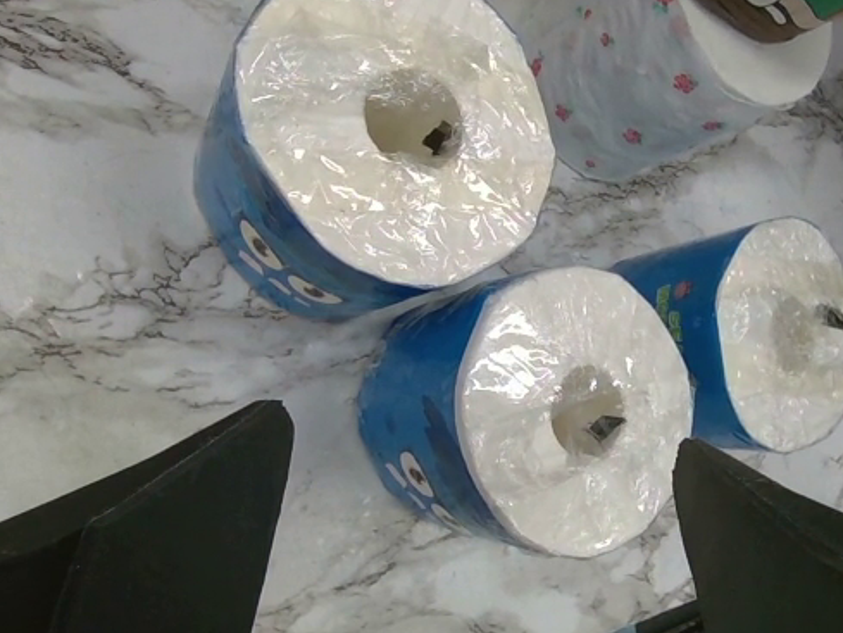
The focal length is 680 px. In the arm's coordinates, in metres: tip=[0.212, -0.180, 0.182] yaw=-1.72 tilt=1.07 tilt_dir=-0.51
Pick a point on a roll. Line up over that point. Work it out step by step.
Roll: pixel (524, 402)
Going straight down, the gripper lands at: (275, 445)
Gap right in the image ≈ 0.059 m
Gap up in the image ≈ 0.016 m
Image right, in the arm's axes = (cos(yaw), sin(yaw)) = (cos(-1.72), sin(-1.72)) = (-0.149, -0.989)
Image up, in the arm's axes = (-sin(yaw), cos(yaw)) = (0.989, -0.149)
Move = gap right × image right + gap up × image up = 0.059 × (-0.149, -0.989) + 0.016 × (0.989, -0.149) = (0.007, -0.061) m
Target = tip + move = (0.212, -0.180) + (0.007, -0.061) = (0.219, -0.241) m
Distance to move = √(0.007² + (-0.061)²) = 0.061 m
Already lined up (within 0.02 m)? 0.061 ≥ 0.02, so no
